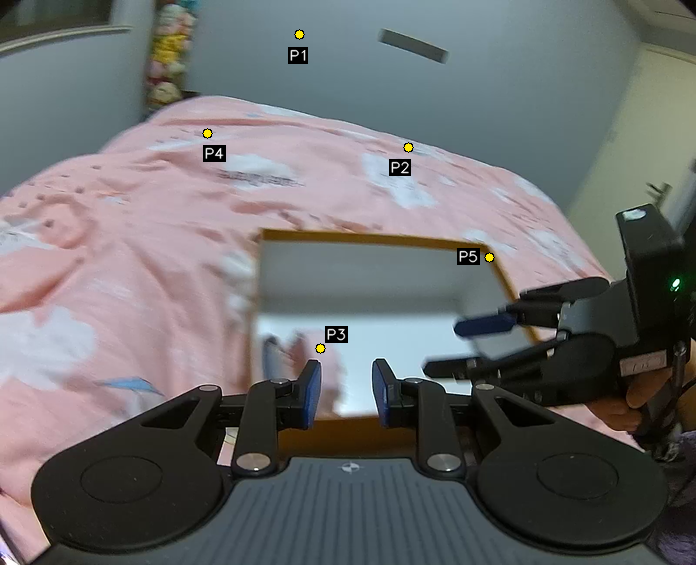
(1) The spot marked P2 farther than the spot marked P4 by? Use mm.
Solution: 329 mm
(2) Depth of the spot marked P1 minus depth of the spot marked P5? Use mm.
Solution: 1082 mm
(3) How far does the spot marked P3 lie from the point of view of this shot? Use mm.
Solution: 257 mm
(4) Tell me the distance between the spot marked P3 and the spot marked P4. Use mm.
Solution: 794 mm
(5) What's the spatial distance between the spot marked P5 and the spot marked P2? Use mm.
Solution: 836 mm
